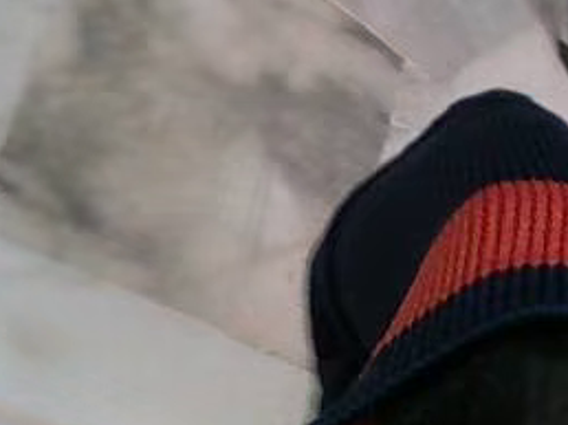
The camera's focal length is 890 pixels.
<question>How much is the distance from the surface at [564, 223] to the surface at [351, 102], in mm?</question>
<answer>733 millimetres.</answer>
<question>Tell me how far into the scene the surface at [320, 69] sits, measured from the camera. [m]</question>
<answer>0.80 metres.</answer>
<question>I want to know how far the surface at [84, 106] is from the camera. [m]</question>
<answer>0.80 metres.</answer>
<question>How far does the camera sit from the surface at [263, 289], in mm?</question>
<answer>728 millimetres.</answer>
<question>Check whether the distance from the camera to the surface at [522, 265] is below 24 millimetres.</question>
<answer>No.</answer>
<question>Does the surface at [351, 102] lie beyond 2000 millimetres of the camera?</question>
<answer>No.</answer>
